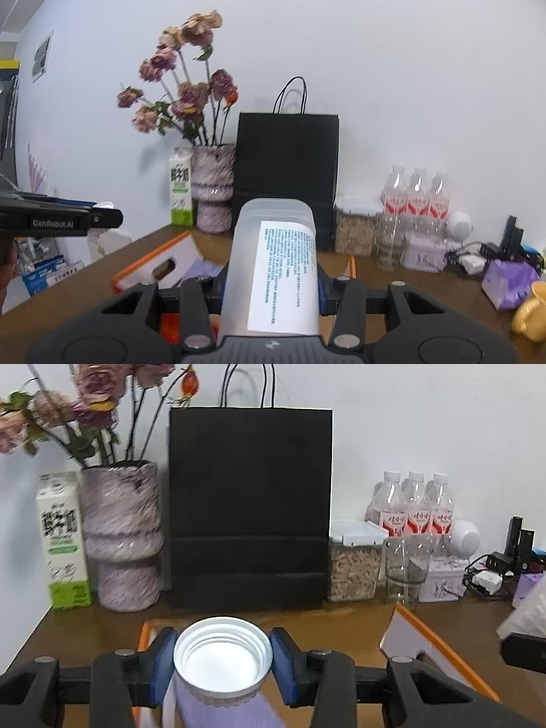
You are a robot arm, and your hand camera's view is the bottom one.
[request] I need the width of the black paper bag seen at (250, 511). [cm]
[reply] 25.4
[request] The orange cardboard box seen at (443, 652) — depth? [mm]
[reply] 349
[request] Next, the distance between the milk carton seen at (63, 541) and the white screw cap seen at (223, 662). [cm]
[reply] 52.9
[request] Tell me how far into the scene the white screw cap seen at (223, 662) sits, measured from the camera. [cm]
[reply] 13.3
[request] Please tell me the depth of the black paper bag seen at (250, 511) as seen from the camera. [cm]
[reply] 57.5
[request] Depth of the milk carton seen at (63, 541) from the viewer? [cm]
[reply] 58.3
